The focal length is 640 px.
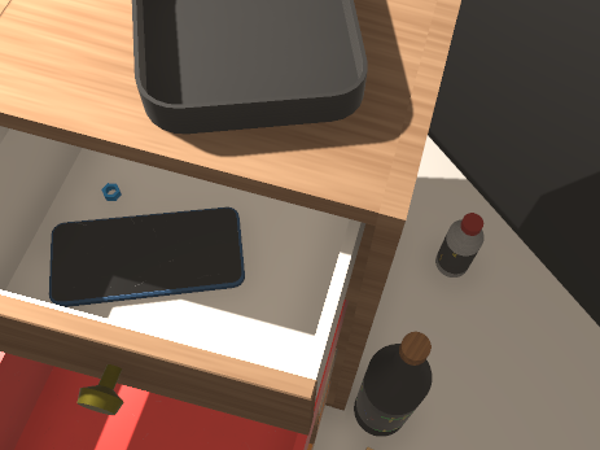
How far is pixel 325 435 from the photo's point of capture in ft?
2.864

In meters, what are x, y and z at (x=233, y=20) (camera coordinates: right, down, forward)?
(-0.044, -0.140, 0.456)

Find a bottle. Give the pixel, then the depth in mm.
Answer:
(394, 385), 685 mm

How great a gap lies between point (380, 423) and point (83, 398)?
47.6cm

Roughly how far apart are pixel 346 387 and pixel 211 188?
341mm

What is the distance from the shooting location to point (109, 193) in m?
0.550

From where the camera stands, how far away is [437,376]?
910 millimetres

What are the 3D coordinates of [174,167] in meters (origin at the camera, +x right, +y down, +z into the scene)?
(-0.078, -0.035, 0.418)

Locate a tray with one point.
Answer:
(245,36)

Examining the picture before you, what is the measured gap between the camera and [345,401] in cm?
83.8

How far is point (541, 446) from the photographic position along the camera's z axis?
2.829 ft

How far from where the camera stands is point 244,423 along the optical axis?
1.954 feet

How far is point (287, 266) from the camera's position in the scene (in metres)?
0.520

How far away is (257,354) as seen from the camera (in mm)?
486

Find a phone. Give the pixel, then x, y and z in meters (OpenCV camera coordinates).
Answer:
(145, 256), at (-0.119, 0.025, 0.515)
